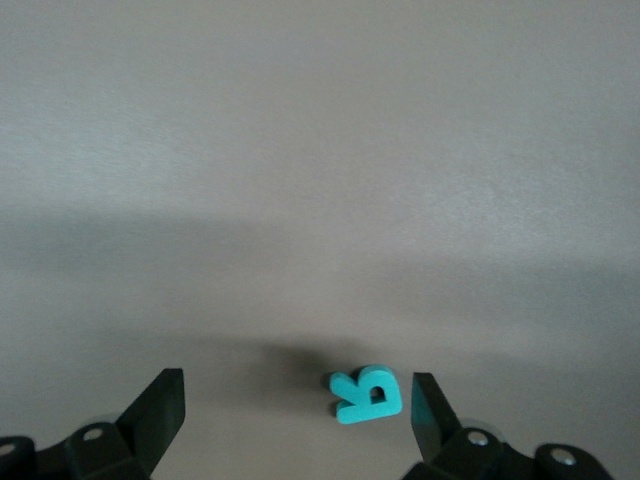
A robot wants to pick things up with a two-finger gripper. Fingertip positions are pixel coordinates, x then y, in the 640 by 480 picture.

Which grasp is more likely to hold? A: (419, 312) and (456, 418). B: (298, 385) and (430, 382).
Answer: B

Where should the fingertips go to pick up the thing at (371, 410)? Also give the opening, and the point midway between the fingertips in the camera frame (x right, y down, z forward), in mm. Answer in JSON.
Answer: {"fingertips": [[359, 331], [380, 446]], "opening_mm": 64, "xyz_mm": [25, 76, 203]}

